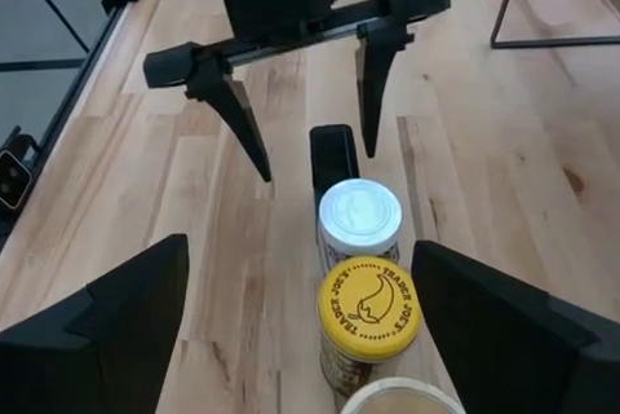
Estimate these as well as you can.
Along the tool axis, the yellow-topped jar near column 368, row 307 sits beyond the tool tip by 6.7 cm.
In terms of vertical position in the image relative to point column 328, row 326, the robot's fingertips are further up.
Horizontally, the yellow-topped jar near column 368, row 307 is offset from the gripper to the right.
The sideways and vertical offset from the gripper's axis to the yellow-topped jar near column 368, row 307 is 3.9 cm to the right and 6.6 cm down.
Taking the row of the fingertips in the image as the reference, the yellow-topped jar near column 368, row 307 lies below it.
